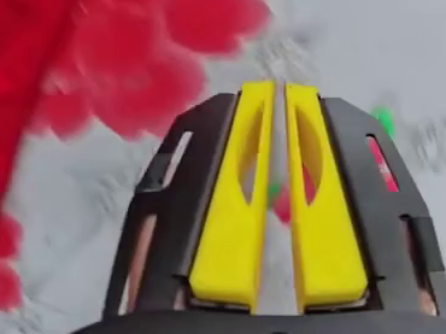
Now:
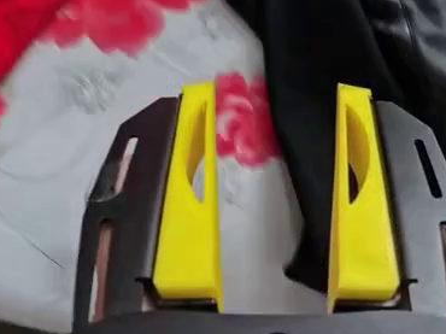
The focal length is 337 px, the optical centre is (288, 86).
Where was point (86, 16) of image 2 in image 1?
[84, 83]
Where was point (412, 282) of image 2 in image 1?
on the gripper
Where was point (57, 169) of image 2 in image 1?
hidden
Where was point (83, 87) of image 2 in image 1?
[112, 192]
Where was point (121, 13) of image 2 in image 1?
[135, 71]
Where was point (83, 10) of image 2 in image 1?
[78, 74]
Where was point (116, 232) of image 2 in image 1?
on the gripper
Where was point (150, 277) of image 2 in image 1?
on the gripper
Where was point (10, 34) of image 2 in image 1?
out of view
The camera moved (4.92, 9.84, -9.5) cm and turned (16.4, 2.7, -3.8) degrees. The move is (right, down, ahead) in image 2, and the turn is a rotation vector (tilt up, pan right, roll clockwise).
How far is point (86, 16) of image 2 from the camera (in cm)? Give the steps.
In image 1: (84, 83)
Lens distortion: too large to triangulate
Depth by eye: about 25.6 cm
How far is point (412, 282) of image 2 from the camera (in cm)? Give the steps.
In image 1: it moves with the camera, so can't triangulate
Depth by eye: about 6.2 cm
